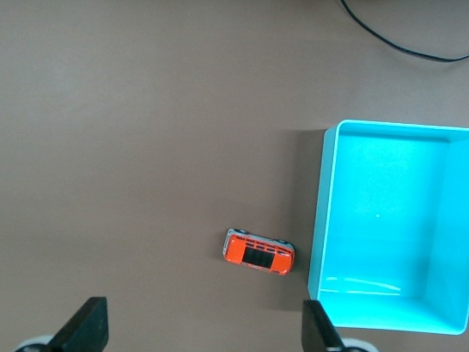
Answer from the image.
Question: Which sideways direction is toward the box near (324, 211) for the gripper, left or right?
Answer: right

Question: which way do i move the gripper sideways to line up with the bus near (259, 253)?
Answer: right

